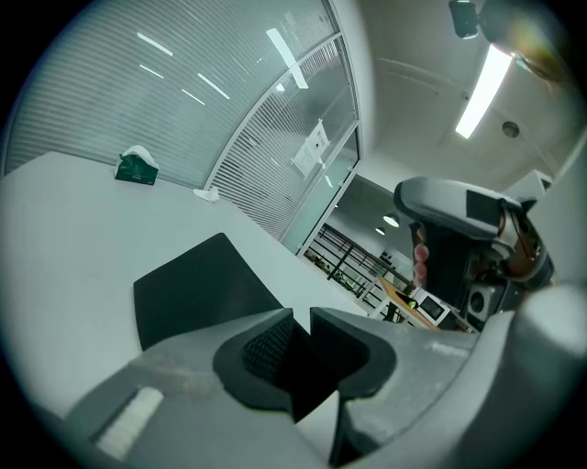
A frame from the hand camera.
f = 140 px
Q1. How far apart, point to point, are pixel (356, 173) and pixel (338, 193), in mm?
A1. Around 457 millimetres

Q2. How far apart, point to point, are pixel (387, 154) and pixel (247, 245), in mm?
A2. Around 2583 millimetres

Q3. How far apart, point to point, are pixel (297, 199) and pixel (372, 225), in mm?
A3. Around 2765 millimetres

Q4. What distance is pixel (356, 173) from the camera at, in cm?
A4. Around 203.9 centimetres

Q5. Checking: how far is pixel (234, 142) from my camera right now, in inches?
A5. Around 25.0 inches

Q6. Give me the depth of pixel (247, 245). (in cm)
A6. Around 43.0 centimetres

